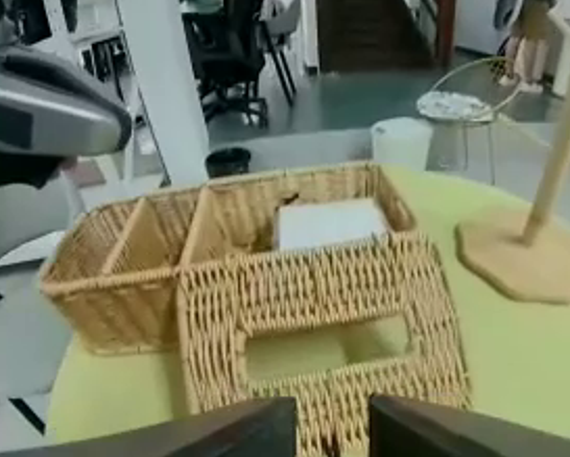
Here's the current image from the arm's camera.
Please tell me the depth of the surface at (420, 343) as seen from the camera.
0.6 ft.
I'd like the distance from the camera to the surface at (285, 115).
6.9 ft.
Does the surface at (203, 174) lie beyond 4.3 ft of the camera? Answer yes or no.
Yes.
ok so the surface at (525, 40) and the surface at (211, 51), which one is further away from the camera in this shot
The surface at (525, 40).
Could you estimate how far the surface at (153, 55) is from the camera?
4.5 ft.
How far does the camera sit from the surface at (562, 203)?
4.7 ft.
